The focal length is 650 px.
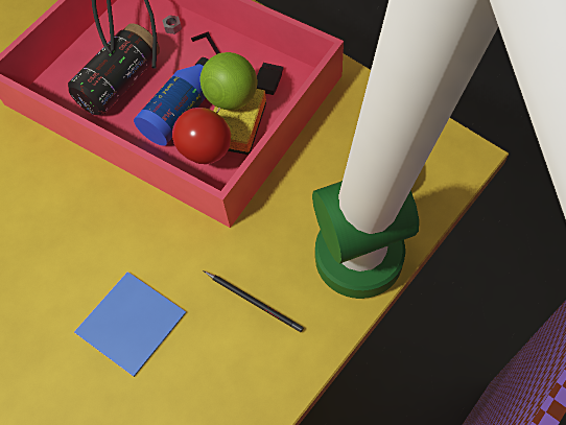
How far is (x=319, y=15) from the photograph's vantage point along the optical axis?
221.2 centimetres

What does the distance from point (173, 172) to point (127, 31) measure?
0.857 feet

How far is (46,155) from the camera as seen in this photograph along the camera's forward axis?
942 mm

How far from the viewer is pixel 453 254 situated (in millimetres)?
1768

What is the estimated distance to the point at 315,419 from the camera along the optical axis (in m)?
1.58

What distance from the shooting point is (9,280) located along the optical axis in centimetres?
85.2

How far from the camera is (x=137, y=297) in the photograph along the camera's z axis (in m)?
0.83

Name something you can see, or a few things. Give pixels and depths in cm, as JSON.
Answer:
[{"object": "bottle", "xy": [171, 103], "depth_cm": 90.5}, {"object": "pen", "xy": [255, 302], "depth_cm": 81.2}, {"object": "tile", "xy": [130, 324], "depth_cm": 81.1}]

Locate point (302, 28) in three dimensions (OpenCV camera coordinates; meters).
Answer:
(0.028, -0.263, 0.935)

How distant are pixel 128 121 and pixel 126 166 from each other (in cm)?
8.8

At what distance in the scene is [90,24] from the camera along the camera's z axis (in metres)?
1.05

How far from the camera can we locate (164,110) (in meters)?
0.90

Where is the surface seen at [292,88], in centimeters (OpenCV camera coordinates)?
(1.5, -18.5, 97.5)

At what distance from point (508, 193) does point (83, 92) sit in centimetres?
131.6
